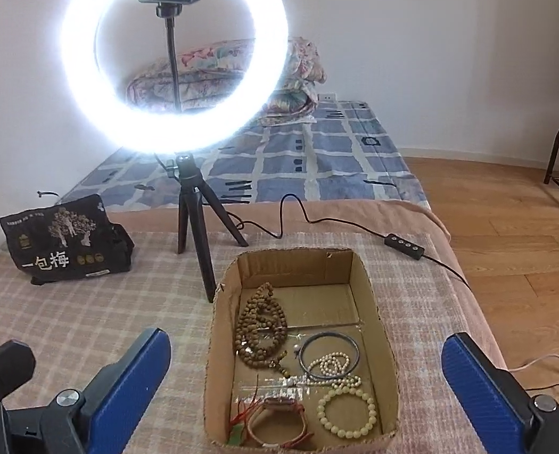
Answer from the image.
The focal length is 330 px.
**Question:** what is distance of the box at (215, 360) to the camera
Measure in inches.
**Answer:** roughly 12.4 inches

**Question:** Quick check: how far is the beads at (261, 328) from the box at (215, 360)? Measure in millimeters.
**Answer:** roughly 93 millimeters

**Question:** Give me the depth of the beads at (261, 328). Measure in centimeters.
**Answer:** roughly 39.7 centimeters

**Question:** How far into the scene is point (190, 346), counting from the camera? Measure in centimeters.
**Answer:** roughly 38.8 centimeters

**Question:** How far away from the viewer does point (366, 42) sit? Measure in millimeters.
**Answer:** roughly 1396 millimeters

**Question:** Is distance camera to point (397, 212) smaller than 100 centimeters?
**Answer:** yes

